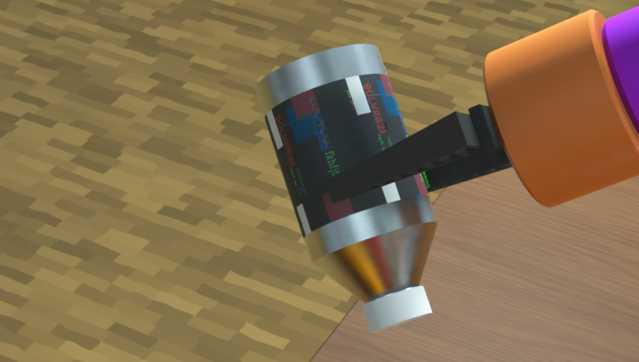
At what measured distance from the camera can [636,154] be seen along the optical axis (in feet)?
1.772

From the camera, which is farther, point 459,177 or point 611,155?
point 459,177

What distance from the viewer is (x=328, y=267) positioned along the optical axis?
596 millimetres

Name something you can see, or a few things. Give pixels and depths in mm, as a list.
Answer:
- bottle (331, 138): 588 mm

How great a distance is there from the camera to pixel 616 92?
53.5 centimetres

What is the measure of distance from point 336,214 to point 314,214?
0.012 m

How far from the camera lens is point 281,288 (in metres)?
1.732

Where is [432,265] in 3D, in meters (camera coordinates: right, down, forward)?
(0.067, 0.050, 0.777)

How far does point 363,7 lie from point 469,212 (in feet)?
5.134

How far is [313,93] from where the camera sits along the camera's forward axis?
591 millimetres

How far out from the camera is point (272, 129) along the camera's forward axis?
0.609 metres

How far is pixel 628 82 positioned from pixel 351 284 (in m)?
0.155

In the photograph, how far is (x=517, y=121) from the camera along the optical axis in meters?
0.545

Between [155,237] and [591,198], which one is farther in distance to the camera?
[155,237]

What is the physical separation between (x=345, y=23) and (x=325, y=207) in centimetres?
173.9

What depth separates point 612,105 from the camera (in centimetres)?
53.0

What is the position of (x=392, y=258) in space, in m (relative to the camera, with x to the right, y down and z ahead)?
(0.033, 0.035, 0.586)

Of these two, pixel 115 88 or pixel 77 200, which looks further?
pixel 115 88
